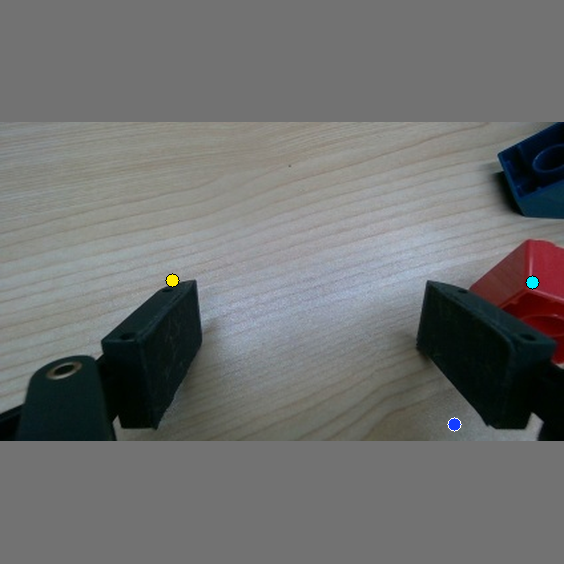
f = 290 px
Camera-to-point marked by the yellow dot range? 11.5 cm
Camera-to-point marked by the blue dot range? 9.0 cm
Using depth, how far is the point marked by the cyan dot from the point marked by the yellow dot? 11.8 cm
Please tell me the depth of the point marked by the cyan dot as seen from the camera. 7.8 cm
